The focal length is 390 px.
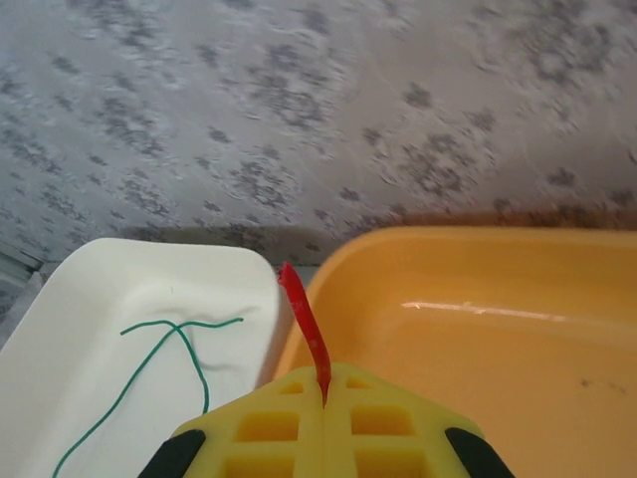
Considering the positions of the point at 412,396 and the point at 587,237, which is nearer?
the point at 412,396

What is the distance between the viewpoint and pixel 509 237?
0.638 feet

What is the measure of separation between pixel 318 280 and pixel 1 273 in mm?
538

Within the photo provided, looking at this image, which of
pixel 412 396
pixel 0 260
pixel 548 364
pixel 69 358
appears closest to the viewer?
pixel 412 396

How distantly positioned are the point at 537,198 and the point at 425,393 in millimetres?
130

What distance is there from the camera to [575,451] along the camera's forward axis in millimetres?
192

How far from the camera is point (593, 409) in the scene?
0.647ft

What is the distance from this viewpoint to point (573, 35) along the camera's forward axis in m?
0.135

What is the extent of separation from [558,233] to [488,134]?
0.193ft

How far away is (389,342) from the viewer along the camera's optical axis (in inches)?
10.14

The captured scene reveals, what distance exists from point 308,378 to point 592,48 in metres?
0.150

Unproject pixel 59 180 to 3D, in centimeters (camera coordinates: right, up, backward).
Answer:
(-21.8, 4.9, -32.3)

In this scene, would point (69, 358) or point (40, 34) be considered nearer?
point (40, 34)

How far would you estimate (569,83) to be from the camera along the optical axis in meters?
0.150

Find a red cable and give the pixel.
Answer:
(305, 321)

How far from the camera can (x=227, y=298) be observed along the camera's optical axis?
1.071 ft

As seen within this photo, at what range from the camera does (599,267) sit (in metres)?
0.185

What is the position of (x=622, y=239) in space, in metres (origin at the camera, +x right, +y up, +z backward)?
(0.135, 0.000, -0.172)
